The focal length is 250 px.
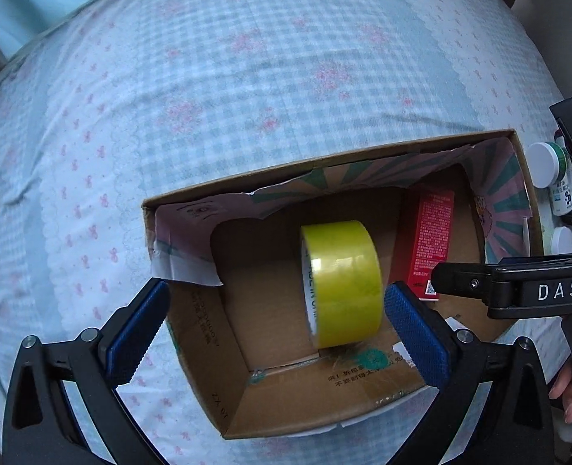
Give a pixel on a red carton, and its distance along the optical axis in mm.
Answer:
(428, 242), 193 mm

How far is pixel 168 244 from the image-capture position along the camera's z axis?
143 millimetres

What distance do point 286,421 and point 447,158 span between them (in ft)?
0.745

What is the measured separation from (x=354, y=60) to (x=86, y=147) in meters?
0.329

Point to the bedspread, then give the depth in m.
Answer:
[237, 80], 0.227 m

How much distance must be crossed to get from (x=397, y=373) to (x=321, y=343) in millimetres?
66

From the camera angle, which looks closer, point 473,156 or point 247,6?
point 473,156

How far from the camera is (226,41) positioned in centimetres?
22.7

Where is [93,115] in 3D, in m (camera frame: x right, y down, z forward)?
(-0.235, -0.137, 0.219)

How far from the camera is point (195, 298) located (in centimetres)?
16.4

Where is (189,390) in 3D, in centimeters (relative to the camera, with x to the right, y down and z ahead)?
(-9.9, 17.0, 21.7)

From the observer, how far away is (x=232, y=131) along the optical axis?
22.6 centimetres

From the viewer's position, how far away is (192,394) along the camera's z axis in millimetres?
217

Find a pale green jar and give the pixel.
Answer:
[561, 239]

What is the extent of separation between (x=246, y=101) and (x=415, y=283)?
231mm

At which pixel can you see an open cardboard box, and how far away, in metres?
(187,304), 0.152 metres

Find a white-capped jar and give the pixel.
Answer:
(544, 162)

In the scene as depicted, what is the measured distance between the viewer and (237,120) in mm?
226

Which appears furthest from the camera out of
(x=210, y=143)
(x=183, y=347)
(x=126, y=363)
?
(x=210, y=143)

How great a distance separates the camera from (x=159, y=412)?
21.3 centimetres

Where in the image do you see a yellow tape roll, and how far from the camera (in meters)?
[340,282], 0.144 meters

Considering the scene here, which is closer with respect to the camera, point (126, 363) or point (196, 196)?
point (126, 363)

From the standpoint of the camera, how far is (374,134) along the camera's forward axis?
0.760 feet
